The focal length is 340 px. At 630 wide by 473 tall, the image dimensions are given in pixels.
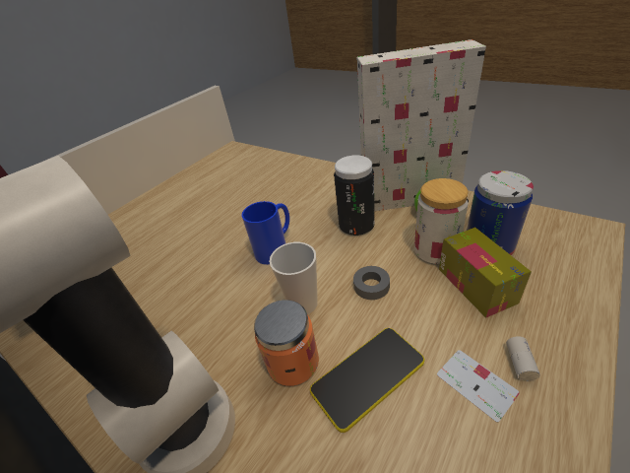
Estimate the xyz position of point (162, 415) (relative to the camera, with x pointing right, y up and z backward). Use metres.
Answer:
(-0.152, -0.178, -0.344)

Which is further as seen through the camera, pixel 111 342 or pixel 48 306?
pixel 111 342

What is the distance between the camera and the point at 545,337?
49.0 centimetres

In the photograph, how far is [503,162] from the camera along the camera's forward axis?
2285 mm

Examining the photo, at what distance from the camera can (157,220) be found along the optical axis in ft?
2.786

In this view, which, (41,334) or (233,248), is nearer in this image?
(41,334)

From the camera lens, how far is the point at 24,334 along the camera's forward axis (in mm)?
617

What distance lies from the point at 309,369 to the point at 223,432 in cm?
12.8

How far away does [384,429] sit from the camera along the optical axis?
42.5 cm

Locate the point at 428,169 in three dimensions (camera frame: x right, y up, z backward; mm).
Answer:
(233, 136, -708)

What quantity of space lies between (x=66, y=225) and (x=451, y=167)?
2.187 ft

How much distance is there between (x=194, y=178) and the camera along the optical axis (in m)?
0.992

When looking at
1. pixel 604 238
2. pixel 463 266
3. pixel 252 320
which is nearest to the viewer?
pixel 463 266

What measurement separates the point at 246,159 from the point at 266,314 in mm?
698

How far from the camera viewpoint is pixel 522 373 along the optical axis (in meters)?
0.437

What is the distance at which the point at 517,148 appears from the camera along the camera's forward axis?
2.399 m

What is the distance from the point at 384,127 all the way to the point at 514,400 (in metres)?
0.476
